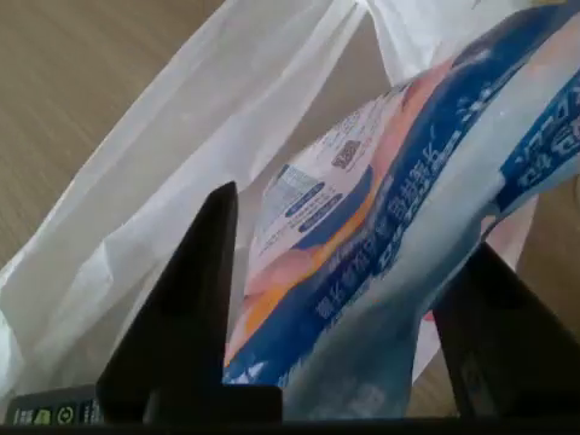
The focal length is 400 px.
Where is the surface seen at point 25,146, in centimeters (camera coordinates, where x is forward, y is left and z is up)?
(29.7, 20.2, 5.4)

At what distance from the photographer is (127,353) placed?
73 mm

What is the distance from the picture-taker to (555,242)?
8.32 inches

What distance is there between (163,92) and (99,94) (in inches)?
2.26

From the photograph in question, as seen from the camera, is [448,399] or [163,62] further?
[163,62]

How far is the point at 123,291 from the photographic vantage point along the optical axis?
21.9 cm

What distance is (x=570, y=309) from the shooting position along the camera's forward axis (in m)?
0.198

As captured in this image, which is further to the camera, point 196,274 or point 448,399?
point 448,399

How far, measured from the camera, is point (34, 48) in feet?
1.104

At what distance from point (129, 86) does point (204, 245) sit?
0.830 ft

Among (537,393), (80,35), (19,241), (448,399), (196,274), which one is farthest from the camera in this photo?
(80,35)

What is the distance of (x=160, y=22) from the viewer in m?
0.323

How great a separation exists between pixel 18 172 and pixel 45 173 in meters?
0.023

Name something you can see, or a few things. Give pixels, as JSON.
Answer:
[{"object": "packet", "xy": [409, 230]}]

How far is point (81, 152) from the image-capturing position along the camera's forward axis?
11.24 inches

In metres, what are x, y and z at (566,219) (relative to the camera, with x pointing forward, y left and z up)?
(0.214, -0.150, -0.001)

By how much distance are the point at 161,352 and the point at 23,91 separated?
34.0 centimetres

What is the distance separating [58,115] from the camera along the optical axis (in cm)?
30.3
